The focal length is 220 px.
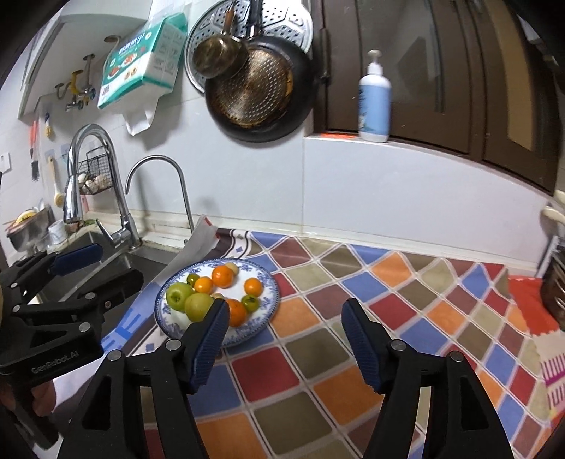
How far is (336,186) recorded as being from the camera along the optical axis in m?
0.410

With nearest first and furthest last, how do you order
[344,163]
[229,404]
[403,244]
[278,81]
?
[229,404] < [278,81] < [344,163] < [403,244]

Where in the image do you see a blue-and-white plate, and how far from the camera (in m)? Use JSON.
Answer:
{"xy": [272, 282], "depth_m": 0.385}

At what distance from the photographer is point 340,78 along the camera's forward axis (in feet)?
1.154

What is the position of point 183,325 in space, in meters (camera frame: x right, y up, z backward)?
(-0.160, -0.130, -0.298)

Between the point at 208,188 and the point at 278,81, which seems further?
the point at 208,188

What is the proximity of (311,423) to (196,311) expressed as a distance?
216 mm

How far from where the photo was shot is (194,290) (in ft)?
1.184

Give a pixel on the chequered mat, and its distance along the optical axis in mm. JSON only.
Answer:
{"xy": [388, 318], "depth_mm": 315}

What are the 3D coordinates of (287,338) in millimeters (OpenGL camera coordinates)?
(2, -138, -294)

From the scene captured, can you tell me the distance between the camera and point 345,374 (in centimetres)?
23.7

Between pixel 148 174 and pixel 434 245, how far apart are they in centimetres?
77.3

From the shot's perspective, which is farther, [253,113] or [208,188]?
[208,188]

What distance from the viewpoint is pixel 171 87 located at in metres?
0.342

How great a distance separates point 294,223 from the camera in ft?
1.570

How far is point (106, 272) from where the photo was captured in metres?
0.450

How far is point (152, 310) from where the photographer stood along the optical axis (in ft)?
1.097

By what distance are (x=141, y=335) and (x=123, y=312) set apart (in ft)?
0.426

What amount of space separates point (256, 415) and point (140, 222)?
0.680 metres
